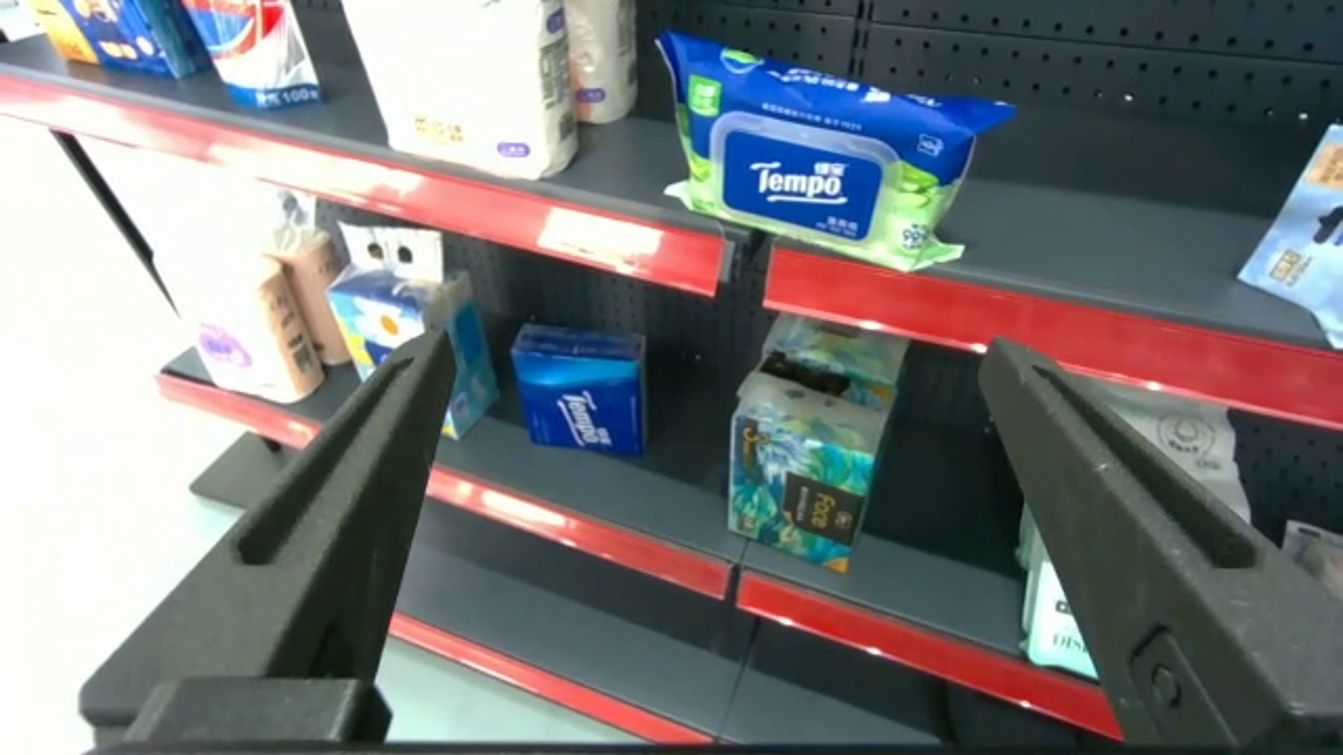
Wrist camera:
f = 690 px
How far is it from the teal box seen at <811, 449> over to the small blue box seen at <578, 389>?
Roughly 30.2cm.

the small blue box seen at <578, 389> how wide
15.2cm wide.

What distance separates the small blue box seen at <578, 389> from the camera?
80.1cm from the camera.

